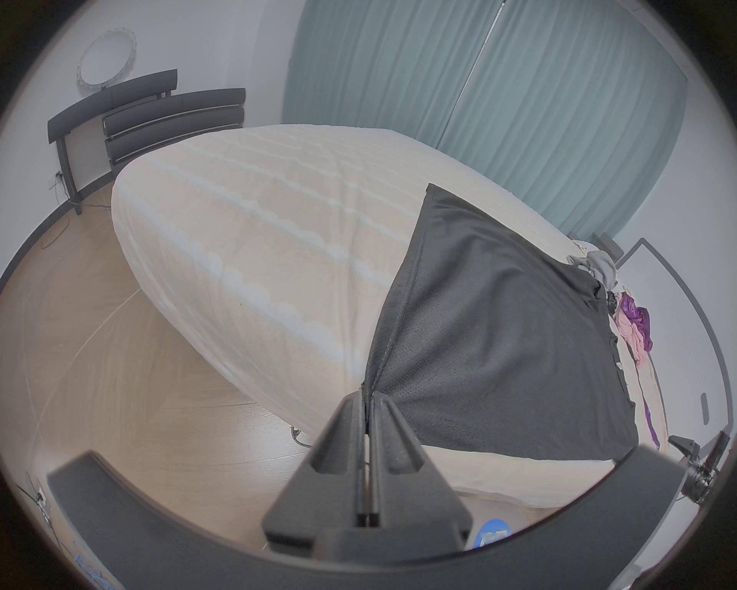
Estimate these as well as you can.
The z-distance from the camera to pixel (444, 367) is 13 centimeters.
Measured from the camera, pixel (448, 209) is 32 centimeters away.
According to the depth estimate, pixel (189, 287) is 15 centimeters from the camera.
